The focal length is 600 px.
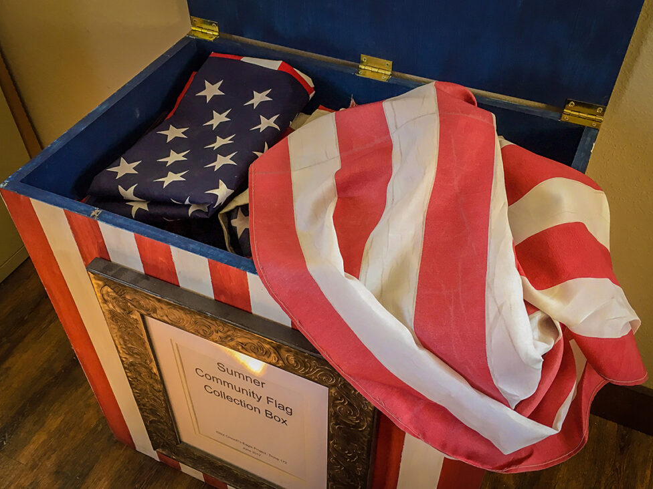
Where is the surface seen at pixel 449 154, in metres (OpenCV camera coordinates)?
(0.16, -0.12, 0.79)

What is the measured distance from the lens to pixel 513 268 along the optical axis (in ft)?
2.29

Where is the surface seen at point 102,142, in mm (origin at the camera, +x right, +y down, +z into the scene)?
(-398, -181, 1066)

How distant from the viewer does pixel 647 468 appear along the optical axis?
1.48 metres

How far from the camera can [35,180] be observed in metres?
0.97

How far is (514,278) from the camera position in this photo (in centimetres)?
70

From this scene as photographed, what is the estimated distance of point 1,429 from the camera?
1516 millimetres

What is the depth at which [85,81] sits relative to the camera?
158cm

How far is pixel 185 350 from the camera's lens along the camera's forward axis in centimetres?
104

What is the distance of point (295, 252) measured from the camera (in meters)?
0.78

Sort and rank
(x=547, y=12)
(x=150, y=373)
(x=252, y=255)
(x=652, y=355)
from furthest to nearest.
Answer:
(x=652, y=355)
(x=150, y=373)
(x=547, y=12)
(x=252, y=255)

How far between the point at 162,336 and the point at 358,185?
1.49 feet

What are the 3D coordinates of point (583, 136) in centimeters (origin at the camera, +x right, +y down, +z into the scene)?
(43, -18, 100)

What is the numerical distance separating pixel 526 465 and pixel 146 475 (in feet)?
3.26

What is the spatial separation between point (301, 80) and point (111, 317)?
0.56 m

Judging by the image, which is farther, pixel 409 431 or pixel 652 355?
pixel 652 355

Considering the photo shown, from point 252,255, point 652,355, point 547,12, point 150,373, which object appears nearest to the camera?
point 252,255

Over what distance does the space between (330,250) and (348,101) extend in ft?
1.79

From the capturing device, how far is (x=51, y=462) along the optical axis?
4.77ft

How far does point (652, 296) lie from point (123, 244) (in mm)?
1100

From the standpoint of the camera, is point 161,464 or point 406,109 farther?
point 161,464

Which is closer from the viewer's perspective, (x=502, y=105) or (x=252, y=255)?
(x=252, y=255)

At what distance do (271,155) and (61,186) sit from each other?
0.38 meters
